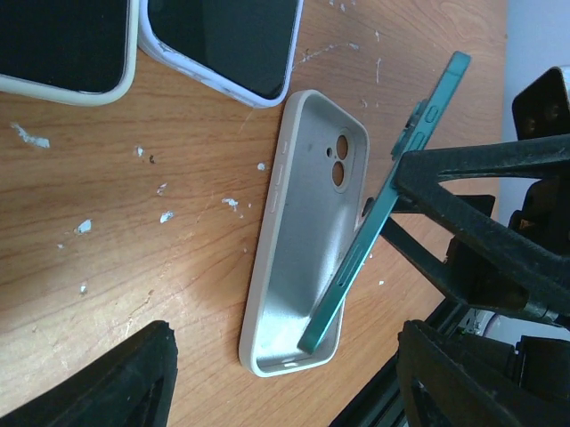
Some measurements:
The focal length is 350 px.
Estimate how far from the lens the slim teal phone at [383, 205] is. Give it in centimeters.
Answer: Around 14 cm
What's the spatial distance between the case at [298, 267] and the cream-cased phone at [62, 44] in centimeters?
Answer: Around 15 cm
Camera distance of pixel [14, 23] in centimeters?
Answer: Around 9 cm
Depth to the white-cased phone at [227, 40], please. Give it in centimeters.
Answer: Around 14 cm
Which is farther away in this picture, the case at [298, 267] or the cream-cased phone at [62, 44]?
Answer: The case
